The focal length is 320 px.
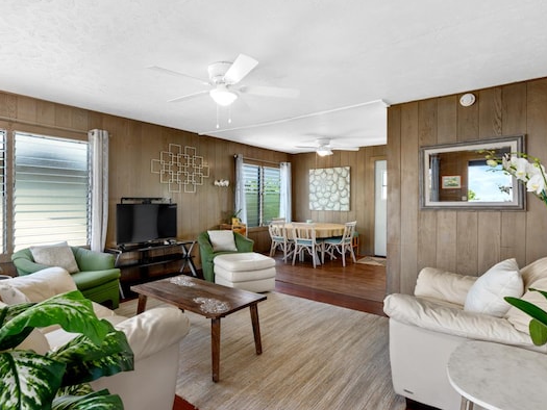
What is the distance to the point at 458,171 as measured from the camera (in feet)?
11.7

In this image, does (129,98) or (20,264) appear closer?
(20,264)

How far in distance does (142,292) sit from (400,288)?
2914 mm

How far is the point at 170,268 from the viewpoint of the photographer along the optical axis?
5092mm

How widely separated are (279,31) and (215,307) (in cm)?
207

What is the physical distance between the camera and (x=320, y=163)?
308 inches

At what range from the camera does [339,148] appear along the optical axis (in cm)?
622

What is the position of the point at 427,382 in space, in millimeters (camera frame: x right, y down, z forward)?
(904, 1050, 1966)

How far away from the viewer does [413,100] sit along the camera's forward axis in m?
3.75

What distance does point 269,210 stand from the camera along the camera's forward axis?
24.8 feet

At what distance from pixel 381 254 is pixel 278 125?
152 inches

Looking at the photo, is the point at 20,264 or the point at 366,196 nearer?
the point at 20,264

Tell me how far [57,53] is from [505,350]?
3468mm

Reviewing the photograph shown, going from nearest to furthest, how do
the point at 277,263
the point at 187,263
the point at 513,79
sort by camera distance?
the point at 513,79
the point at 187,263
the point at 277,263

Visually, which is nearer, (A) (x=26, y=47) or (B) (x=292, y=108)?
(A) (x=26, y=47)

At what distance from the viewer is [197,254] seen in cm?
550

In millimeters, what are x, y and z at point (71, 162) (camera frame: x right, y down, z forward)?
(-2629, -549, 3901)

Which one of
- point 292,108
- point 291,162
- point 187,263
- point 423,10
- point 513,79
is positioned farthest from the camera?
point 291,162

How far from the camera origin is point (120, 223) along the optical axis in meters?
4.18

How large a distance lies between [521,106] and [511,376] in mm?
2890

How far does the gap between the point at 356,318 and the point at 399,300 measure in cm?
157

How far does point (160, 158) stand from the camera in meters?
4.88

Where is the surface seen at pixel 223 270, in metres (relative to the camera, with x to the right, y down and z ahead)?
(-0.68, 0.86, 4.18)
